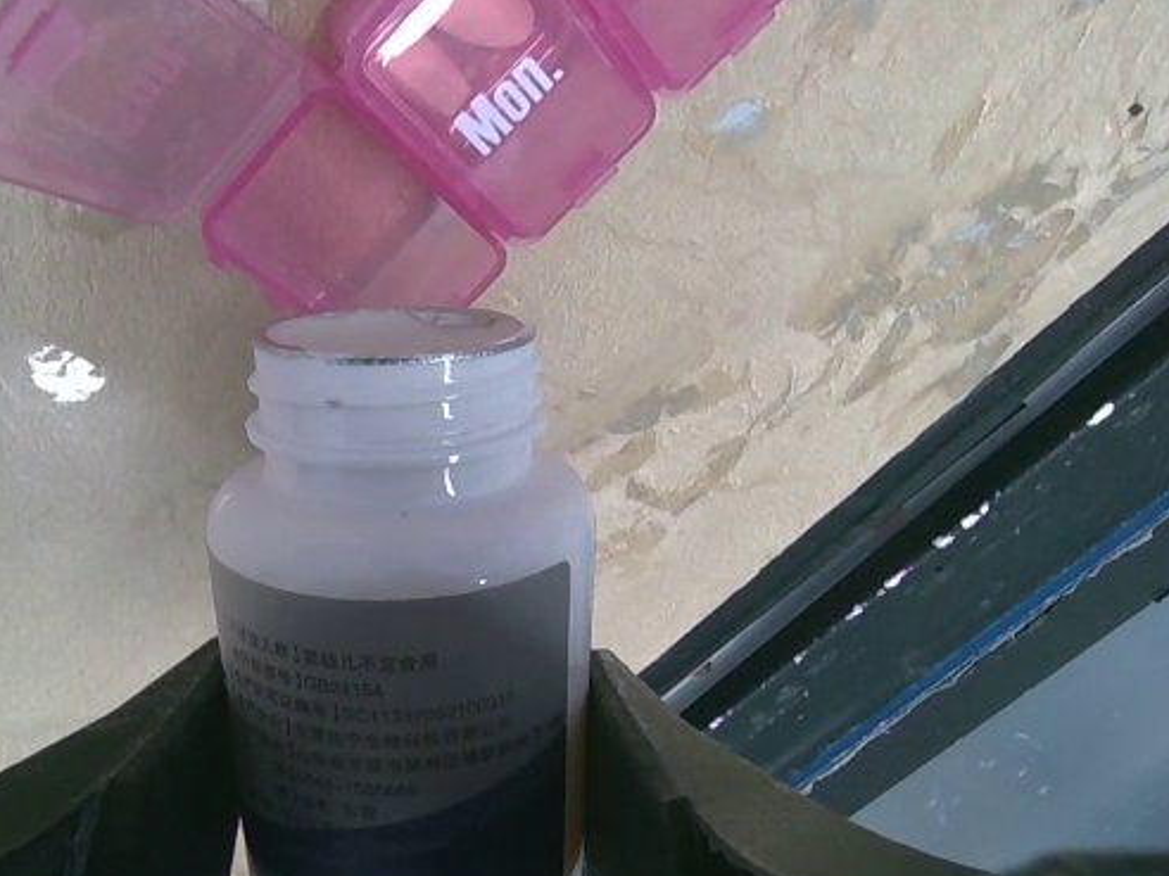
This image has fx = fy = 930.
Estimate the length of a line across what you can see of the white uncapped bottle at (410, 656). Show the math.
Real size ≈ 4.6 cm
Opposite edges: (222, 656), (588, 656)
Size in the image = 588 − 222 = 366 px
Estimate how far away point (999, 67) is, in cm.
16.6
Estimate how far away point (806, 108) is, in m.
0.160
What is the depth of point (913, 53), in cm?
15.9
